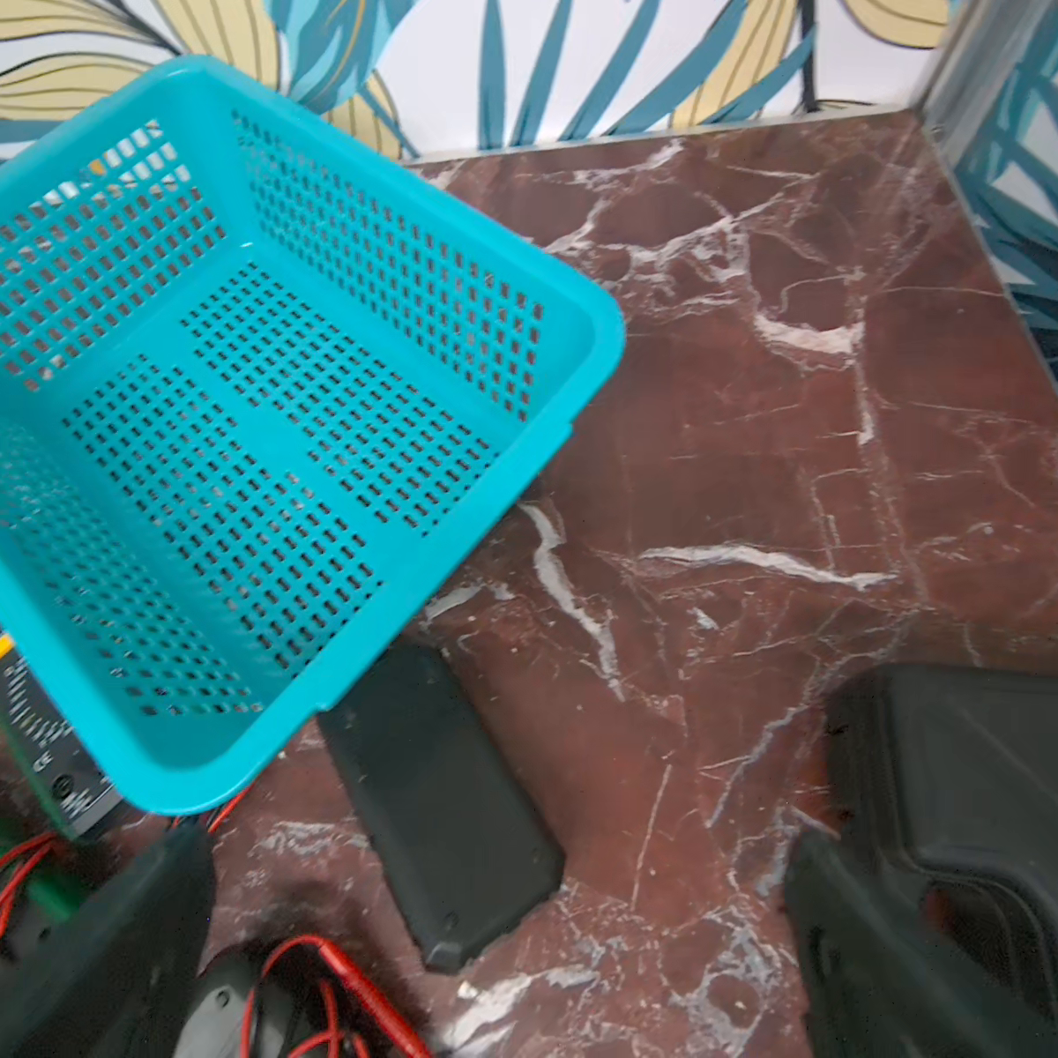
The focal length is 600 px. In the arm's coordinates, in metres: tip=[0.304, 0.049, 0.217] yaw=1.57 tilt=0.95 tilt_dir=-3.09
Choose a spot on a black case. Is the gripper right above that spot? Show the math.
Black case: at (464, 843)
Spot straight below the gripper: (519, 857)
Offset right in the image ≈ -0.022 m
Offset up in the image ≈ 0.004 m
Image right, in the arm's axes = (cos(yaw), sin(yaw)) = (cos(1.57), sin(1.57)) = (0.001, 1.000)
Image up, in the arm's axes = (-sin(yaw), cos(yaw)) = (-1.000, 0.001)
Move = offset right × image right + offset up × image up = -0.022 × (0.001, 1.000) + 0.004 × (-1.000, 0.001) = (-0.004, -0.022) m
New position = tip + move = (0.304, 0.049) + (-0.004, -0.022) = (0.300, 0.027) m
Length of the move = √((-0.004)² + (-0.022)²) = 0.022 m
Lined up (within 0.02 m)? 0.022 ≥ 0.02, so no
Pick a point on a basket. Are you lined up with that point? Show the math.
Basket: at (212, 376)
Spot straight below the gripper: (519, 857)
Offset right in the image ≈ -0.205 m
Offset up in the image ≈ 0.265 m
Image right, in the arm's axes = (cos(yaw), sin(yaw)) = (cos(1.57), sin(1.57)) = (0.001, 1.000)
Image up, in the arm's axes = (-sin(yaw), cos(yaw)) = (-1.000, 0.001)
Move = offset right × image right + offset up × image up = -0.205 × (0.001, 1.000) + 0.265 × (-1.000, 0.001) = (-0.265, -0.205) m
New position = tip + move = (0.304, 0.049) + (-0.265, -0.205) = (0.039, -0.156) m
Length of the move = √((-0.265)² + (-0.205)²) = 0.335 m
Lined up (within 0.02 m)? 0.335 ≥ 0.02, so no
